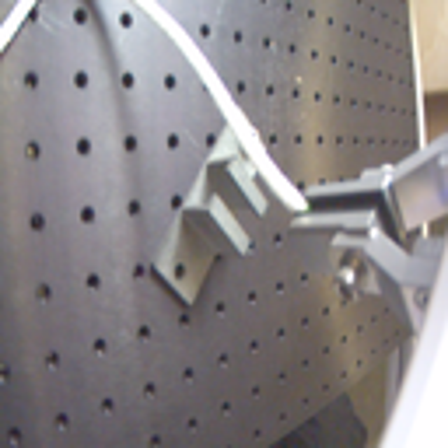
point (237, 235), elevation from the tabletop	1.1 inches
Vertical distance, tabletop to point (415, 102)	0.0 inches
